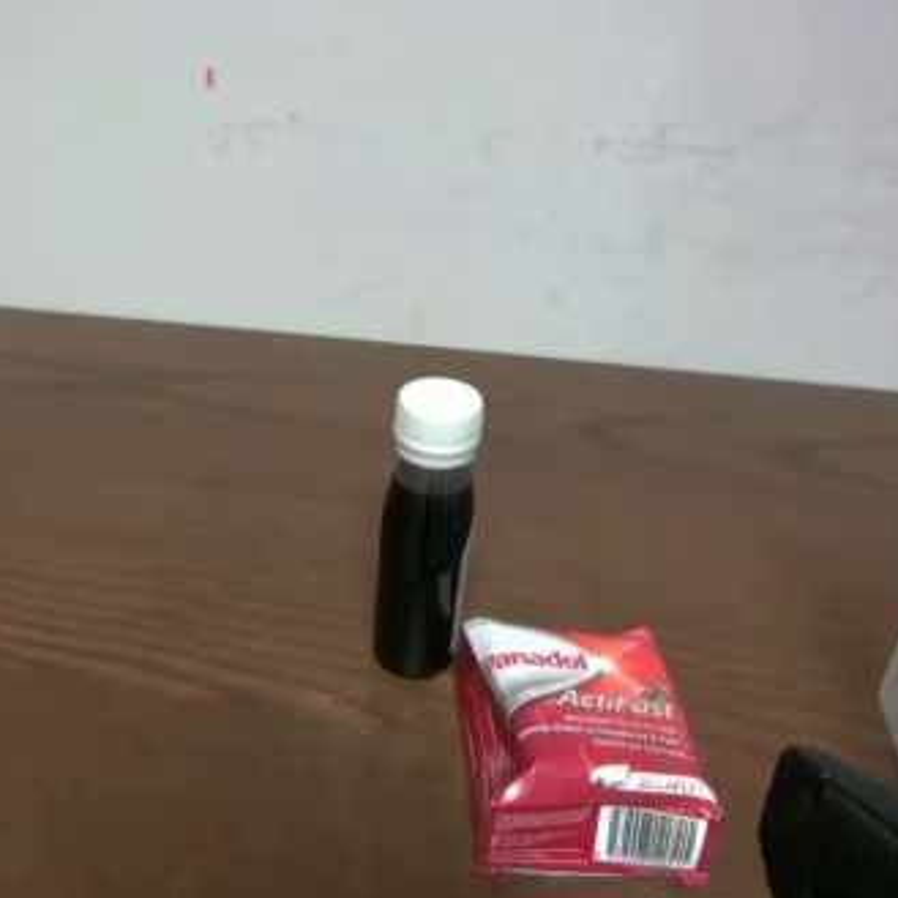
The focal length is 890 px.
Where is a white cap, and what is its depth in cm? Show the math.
Position in the image: (440, 405)
Edge pixels: (438, 378), (438, 468)
Apparent size = 468 - 378 = 90 px
Real size ≈ 3.2 cm
Distance = focal length * real size / apparent size = 890 * 3.2 / 90 = 31.6 cm
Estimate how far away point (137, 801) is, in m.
0.295
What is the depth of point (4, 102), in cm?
58.5
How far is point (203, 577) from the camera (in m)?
0.399
